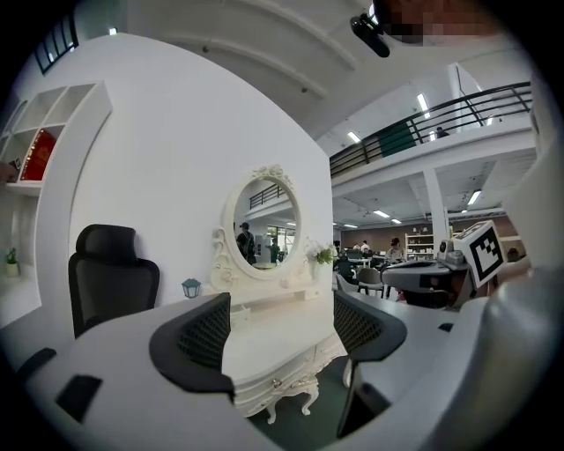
**Question:** When you look at this picture and think about how far things are from the camera, which would you say is nearer, the surface at (308, 233) or the surface at (178, 149)?
**Answer:** The surface at (178, 149)

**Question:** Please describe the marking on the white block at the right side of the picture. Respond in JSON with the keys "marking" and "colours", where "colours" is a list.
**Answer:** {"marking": "square fiducial marker pattern", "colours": ["black", "white"]}

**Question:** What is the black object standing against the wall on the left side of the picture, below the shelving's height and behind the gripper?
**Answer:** An office chair

**Question:** How far does the camera sit from the small drawer at (240, 311)? Answer in inches.
**Answer:** ~18.5 inches

**Question:** Can you tell how far the surface at (191, 222) is from the camera? Answer in inches.
**Answer:** ~23.2 inches

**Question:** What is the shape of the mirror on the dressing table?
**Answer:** The mirror is oval in shape.

